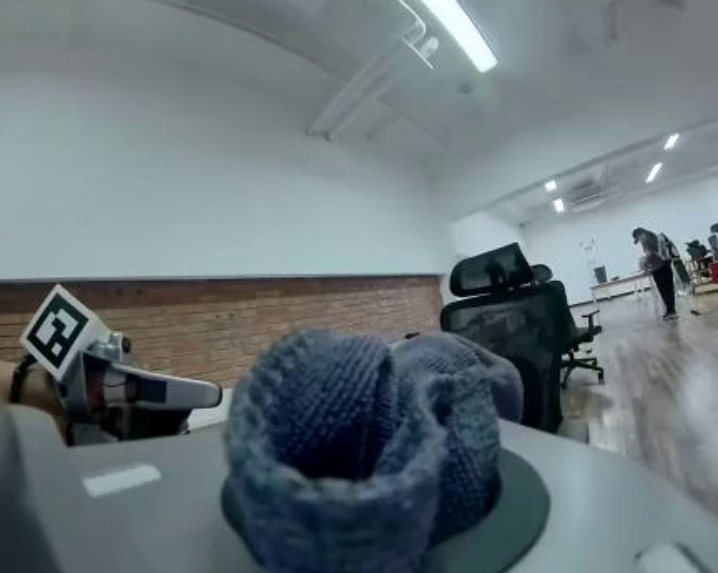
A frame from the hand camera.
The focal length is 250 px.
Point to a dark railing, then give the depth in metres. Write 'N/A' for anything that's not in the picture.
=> N/A
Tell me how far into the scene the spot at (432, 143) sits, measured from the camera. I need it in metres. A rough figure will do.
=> Its depth is about 3.0 metres.
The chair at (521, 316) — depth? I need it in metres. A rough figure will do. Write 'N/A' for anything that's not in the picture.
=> The depth is 0.8 metres.
